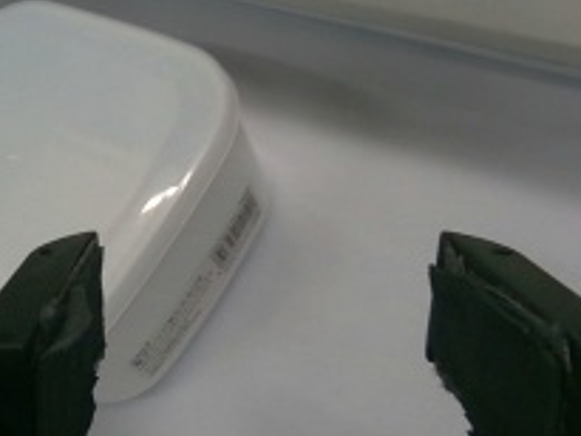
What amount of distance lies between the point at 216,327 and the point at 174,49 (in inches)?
3.75

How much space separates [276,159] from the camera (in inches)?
9.50

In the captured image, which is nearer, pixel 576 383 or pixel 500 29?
pixel 576 383

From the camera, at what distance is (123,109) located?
183 mm

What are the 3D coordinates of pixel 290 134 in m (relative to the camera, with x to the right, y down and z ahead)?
(-0.001, -0.033, 0.245)

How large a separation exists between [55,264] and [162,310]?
10.2 cm

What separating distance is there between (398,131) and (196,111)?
8.7cm

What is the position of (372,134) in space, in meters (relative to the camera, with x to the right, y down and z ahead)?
(0.030, -0.031, 0.236)

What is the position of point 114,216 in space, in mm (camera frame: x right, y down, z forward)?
(-49, 0, 167)

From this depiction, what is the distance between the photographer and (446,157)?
22.4 centimetres

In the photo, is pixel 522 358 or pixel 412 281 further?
pixel 412 281

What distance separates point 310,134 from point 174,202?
88 millimetres

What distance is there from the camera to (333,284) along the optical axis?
0.699 feet

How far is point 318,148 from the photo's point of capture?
9.40 inches

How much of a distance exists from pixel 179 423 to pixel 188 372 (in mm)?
17

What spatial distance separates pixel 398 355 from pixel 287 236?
0.189ft

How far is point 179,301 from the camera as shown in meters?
0.192

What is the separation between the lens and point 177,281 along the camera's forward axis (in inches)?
7.27

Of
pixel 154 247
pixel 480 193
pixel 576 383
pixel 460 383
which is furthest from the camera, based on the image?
pixel 480 193

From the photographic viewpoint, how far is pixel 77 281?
0.084m

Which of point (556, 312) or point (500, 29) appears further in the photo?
point (500, 29)

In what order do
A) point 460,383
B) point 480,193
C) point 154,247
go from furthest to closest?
point 480,193 → point 154,247 → point 460,383

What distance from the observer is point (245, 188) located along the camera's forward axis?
20.3cm
